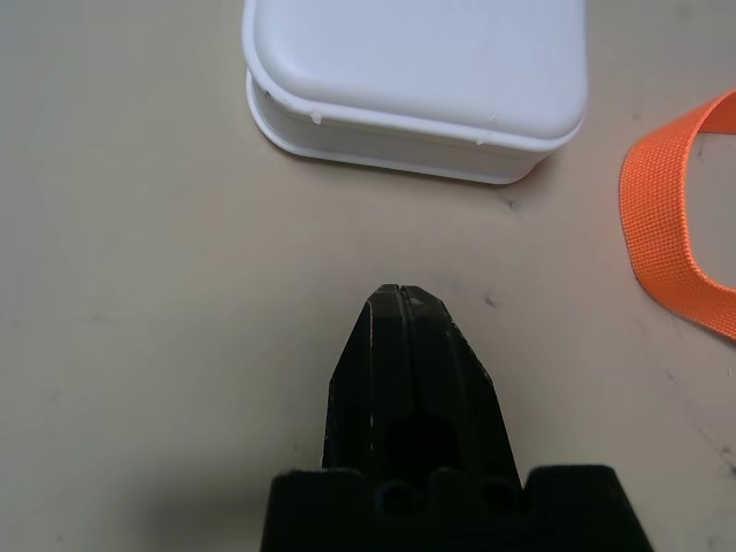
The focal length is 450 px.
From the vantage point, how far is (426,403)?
74 millimetres

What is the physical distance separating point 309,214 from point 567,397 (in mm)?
88

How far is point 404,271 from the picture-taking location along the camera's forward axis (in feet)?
0.40

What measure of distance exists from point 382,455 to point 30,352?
84 mm

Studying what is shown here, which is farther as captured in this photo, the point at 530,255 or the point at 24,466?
the point at 530,255

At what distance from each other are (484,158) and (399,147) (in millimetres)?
22

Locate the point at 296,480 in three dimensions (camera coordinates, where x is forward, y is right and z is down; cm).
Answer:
(6.0, -0.8, 2.7)

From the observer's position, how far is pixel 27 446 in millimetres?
97

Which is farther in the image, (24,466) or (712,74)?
(712,74)

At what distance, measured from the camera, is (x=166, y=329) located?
0.11 metres

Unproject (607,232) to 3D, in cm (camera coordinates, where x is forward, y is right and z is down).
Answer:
(14.0, 7.8, -1.3)

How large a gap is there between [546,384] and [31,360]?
0.13 m

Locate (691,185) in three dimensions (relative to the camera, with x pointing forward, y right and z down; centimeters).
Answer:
(15.2, 11.4, -3.1)

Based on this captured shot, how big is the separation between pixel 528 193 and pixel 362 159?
0.05 m

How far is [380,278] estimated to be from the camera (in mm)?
120

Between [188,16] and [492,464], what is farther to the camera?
[188,16]

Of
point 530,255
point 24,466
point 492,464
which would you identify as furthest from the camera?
point 530,255

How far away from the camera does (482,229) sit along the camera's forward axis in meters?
0.13

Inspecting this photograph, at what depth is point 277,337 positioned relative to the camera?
112mm

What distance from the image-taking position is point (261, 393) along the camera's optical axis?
10.8 centimetres

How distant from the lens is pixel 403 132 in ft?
0.35

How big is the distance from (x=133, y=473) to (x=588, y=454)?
0.381ft

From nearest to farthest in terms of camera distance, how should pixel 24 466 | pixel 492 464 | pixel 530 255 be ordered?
pixel 492 464
pixel 24 466
pixel 530 255
